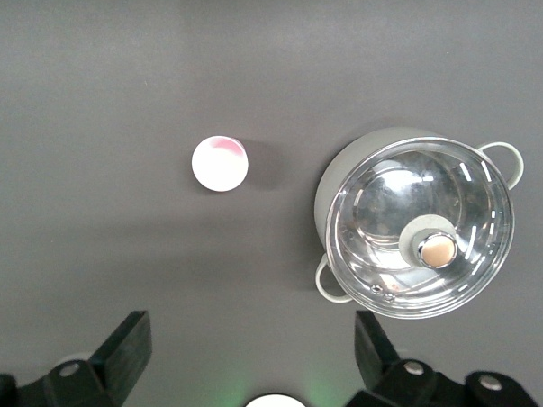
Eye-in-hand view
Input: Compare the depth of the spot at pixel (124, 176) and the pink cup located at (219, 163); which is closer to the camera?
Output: the pink cup located at (219, 163)
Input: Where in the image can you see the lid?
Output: (420, 227)
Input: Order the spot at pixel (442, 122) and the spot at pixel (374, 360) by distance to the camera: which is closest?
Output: the spot at pixel (374, 360)
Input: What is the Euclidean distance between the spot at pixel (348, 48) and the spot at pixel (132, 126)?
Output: about 35 cm
